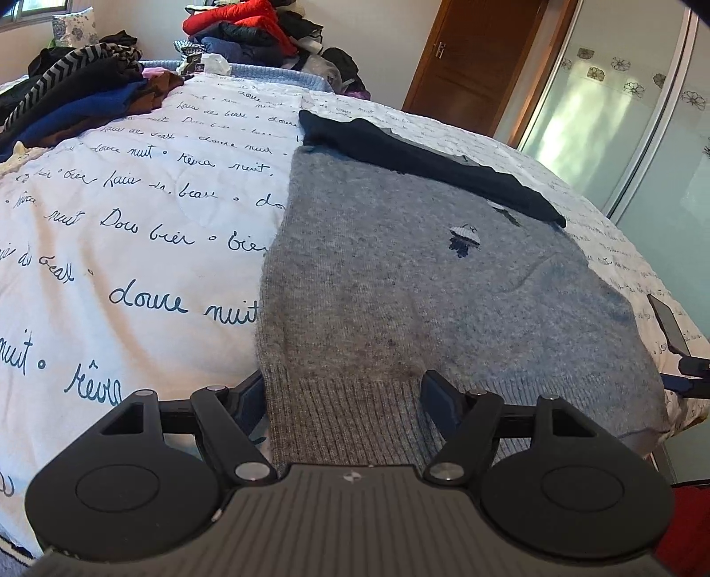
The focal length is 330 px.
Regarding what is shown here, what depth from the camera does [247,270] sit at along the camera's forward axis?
0.198 metres

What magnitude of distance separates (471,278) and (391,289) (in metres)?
0.085

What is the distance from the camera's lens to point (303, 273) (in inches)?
7.98

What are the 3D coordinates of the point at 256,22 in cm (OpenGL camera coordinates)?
(-51.3, 148.2, -126.2)

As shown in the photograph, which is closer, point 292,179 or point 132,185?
point 132,185

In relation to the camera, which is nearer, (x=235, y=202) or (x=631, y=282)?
(x=235, y=202)

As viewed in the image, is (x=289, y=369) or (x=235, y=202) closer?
(x=289, y=369)

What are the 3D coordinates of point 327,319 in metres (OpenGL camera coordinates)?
(-0.013, -0.011, -0.181)

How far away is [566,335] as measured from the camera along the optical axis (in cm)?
23.7

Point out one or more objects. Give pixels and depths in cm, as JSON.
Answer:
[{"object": "sweater", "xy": [399, 289], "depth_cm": 22.0}]

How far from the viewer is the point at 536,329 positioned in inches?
8.88

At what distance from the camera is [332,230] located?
0.250 meters

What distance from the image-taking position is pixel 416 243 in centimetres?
27.7

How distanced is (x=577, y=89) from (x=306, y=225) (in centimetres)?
173.0

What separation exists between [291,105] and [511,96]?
108.70 inches

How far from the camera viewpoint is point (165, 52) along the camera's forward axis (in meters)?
1.740

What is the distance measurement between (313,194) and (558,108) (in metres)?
1.710

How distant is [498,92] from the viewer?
2308 mm
